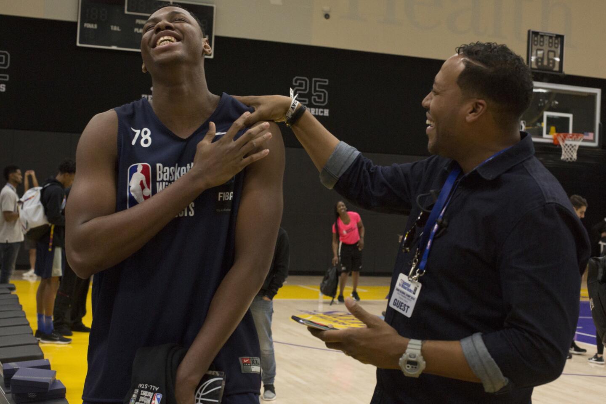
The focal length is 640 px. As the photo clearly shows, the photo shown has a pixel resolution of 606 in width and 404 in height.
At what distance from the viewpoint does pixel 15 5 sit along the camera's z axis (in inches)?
509

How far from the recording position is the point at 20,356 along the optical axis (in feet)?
12.1

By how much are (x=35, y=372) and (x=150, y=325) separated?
5.42 feet

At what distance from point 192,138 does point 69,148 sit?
41.5 ft

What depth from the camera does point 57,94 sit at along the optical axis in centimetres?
1341

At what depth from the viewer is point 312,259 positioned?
15234 millimetres

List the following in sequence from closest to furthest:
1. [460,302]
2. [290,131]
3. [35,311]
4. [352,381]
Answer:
[460,302]
[352,381]
[35,311]
[290,131]

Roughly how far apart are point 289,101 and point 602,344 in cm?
674

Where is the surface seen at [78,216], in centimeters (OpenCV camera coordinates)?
(-59, 4, 168)

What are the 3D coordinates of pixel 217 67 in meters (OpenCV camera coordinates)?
(-1.87, -2.94, 14.15)

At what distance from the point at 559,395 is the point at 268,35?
10528 mm

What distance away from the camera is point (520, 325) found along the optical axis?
59.2 inches

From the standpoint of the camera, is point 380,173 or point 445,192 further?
point 380,173

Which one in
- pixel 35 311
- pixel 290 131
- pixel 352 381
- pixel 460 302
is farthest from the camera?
pixel 290 131

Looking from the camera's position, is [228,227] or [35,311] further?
[35,311]

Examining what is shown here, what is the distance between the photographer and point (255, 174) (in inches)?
71.0

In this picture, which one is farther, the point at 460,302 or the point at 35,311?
the point at 35,311

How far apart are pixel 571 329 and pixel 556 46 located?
1463 cm

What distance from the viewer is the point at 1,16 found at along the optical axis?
12891mm

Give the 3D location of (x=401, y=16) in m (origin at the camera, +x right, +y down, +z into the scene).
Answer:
(2.36, -4.44, 15.38)

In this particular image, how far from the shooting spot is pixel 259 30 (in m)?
14.4

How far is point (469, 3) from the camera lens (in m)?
15.7

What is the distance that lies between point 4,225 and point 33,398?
7113 mm
